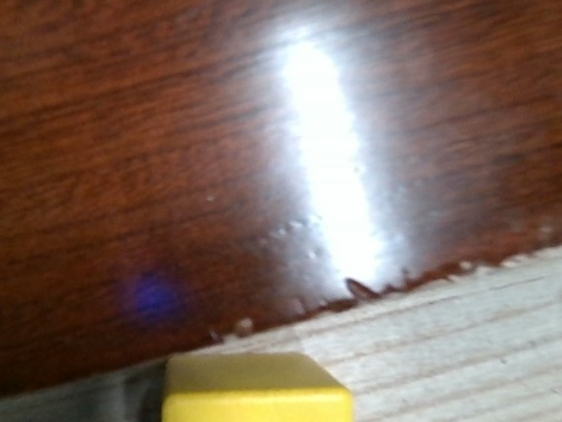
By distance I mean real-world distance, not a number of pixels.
point (20, 279)–point (485, 337) distance	17 cm
lens-to-point (191, 154) distance	10 cm
point (412, 70) vs point (402, 362) farther	point (402, 362)
camera-to-point (20, 279) distance	9 cm
viewer distance to point (125, 261)	10 cm
point (320, 168) camera distance	10 cm
